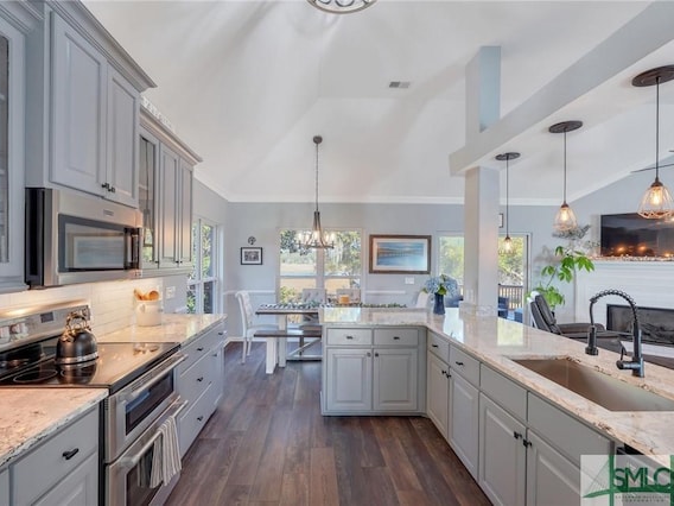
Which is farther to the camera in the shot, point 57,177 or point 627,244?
point 627,244

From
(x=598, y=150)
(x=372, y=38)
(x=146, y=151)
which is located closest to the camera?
(x=146, y=151)

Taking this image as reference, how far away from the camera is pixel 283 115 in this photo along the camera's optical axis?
4.34 metres

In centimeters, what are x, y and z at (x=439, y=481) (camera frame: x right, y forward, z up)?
(69, 233, -156)

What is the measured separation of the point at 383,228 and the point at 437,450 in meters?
4.35

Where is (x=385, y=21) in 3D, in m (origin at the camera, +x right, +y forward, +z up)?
(0.39, 2.81, 1.91)

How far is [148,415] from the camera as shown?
180 cm

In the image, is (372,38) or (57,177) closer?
(57,177)

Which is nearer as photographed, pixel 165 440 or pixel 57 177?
pixel 57 177

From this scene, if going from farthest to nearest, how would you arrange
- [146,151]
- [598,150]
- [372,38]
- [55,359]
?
[598,150]
[372,38]
[146,151]
[55,359]

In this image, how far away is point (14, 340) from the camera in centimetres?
154

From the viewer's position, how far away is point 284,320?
473cm

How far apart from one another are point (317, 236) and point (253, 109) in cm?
195

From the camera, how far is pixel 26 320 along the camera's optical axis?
161cm

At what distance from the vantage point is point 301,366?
4794 mm

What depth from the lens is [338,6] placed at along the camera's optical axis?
230 cm

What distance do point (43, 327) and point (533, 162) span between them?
22.0ft

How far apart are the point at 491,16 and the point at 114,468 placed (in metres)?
3.81

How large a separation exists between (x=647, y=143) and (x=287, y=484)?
710 centimetres

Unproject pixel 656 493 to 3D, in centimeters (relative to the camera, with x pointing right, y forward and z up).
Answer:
(100, 110, -75)

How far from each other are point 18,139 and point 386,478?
110 inches

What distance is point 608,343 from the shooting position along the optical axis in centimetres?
470

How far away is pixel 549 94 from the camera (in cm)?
232
